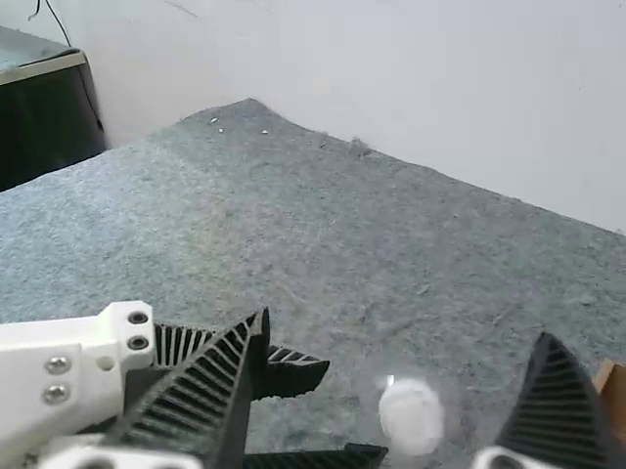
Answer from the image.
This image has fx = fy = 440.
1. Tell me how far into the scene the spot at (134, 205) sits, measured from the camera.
49.4 cm
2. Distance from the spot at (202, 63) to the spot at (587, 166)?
61.3 cm
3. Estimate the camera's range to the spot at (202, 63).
76.5 cm
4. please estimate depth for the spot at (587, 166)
45.9 cm
